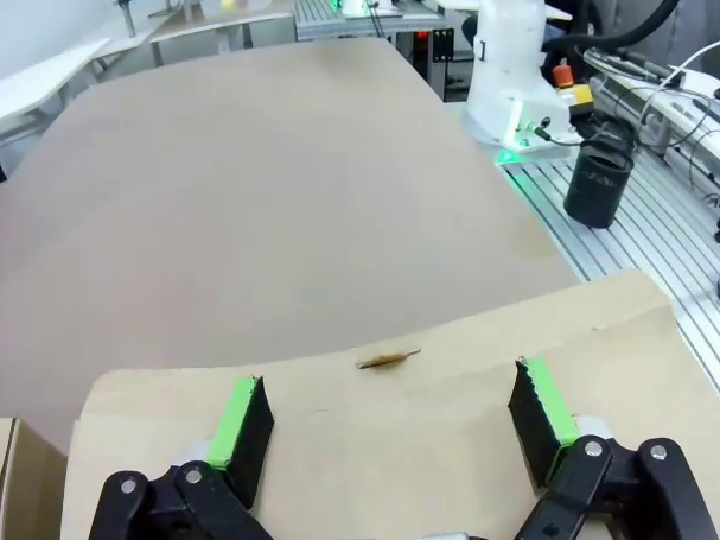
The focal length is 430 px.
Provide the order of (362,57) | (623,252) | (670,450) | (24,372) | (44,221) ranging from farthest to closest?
1. (362,57)
2. (623,252)
3. (44,221)
4. (24,372)
5. (670,450)

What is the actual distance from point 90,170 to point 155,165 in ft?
0.315

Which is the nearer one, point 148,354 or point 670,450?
point 670,450

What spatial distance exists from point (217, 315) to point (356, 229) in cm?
12.5

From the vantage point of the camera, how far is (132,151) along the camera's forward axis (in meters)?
0.446

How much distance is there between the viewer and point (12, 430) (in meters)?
0.120

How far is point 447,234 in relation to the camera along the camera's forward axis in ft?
1.073

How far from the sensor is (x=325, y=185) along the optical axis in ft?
1.230

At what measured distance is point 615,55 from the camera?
0.840m

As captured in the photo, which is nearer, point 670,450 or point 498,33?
point 670,450

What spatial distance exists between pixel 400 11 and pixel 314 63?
3.946 ft

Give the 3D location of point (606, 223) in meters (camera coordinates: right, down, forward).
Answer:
(0.354, -0.067, 0.547)

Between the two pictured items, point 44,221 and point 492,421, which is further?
point 44,221

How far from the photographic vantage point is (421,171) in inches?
15.42

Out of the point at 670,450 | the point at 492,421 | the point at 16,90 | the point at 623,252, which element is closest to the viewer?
the point at 670,450

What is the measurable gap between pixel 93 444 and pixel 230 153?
0.350 meters

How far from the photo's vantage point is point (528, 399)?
0.391ft

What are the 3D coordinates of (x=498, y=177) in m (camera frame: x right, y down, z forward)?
(0.131, -0.087, 0.386)

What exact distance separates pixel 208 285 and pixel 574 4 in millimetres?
2348

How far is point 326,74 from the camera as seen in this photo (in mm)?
580

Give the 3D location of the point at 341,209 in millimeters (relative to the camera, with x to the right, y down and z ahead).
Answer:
(-16, -50, 351)

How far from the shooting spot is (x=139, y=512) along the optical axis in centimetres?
7.7

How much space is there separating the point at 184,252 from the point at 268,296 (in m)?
0.089
